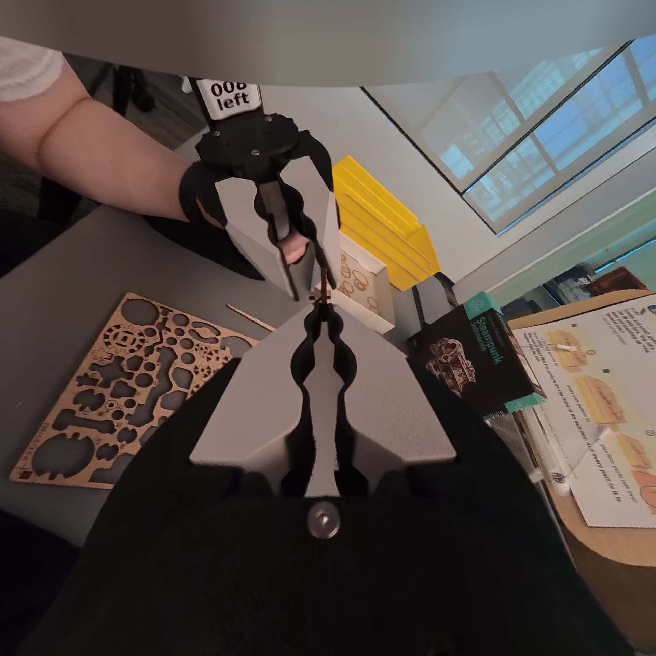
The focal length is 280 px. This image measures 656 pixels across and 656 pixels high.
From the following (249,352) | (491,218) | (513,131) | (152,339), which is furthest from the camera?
(491,218)

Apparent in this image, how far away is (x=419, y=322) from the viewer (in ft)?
2.17

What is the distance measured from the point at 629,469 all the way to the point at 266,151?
50.1 cm

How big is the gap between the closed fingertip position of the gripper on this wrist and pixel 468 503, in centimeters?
11.3

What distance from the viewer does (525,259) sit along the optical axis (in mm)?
3023

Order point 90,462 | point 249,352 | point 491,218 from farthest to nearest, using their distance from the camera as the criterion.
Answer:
1. point 491,218
2. point 90,462
3. point 249,352

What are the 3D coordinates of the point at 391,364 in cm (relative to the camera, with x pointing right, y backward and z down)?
(2.1, -9.3, 1.2)

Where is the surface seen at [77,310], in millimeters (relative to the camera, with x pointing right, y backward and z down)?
(-218, -239, -16)

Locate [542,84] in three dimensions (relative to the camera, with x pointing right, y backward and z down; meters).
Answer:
(1.767, -2.272, -2.010)

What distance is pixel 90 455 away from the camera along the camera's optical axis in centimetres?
19.7

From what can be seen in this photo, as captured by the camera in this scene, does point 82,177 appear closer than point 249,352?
No

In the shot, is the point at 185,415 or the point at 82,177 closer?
the point at 185,415

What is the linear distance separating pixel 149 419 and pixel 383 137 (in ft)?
9.81

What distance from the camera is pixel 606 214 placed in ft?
8.38

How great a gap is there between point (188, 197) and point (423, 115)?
2.95 m

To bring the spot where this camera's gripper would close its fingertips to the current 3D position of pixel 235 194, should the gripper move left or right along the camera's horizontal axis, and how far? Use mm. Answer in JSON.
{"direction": "left", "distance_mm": 57}

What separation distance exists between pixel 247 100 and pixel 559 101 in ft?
11.27

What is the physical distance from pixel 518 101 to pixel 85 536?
3494 millimetres

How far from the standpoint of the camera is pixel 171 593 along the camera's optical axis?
4.2cm

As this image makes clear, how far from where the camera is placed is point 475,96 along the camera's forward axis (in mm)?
2345

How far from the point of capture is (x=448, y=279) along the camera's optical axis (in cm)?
368.8

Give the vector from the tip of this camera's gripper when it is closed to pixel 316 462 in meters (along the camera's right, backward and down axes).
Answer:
(-0.011, -0.152, 0.162)

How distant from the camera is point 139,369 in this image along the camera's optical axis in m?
0.24

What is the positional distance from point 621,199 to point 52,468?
3889 millimetres

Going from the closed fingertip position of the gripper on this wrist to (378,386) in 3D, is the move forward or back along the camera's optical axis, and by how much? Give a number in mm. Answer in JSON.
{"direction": "back", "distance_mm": 69}

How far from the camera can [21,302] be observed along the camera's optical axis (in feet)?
0.71

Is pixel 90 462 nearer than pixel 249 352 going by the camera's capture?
No
